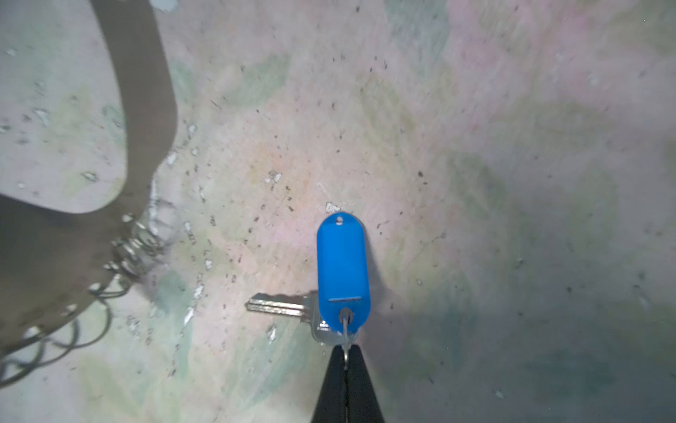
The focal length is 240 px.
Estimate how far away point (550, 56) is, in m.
0.113
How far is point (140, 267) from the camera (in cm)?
11.4
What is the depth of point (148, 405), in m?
0.114
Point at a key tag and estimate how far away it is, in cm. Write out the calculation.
Location: (341, 243)
Opposite edges: (318, 275), (367, 270)
Size in pixels = sqrt((367 - 318)^2 + (275 - 270)^2) = 49 px
Actual size: about 2.1 cm
Depth = focal length * actual size / size in pixels = 240 * 2.1 / 49 = 10.3 cm
